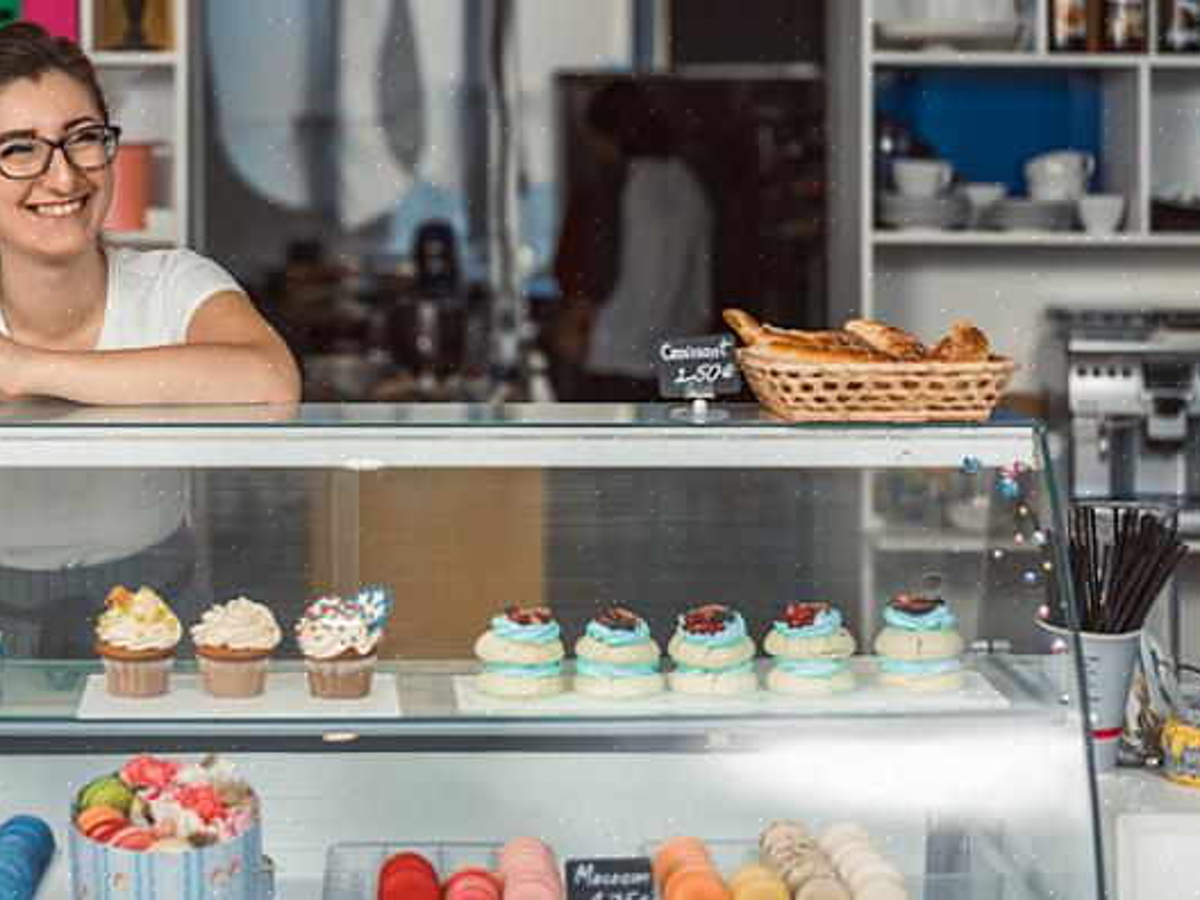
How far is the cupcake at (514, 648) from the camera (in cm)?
239.3
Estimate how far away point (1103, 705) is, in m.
2.64
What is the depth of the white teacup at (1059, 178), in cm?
528.1
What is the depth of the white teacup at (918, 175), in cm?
523.0
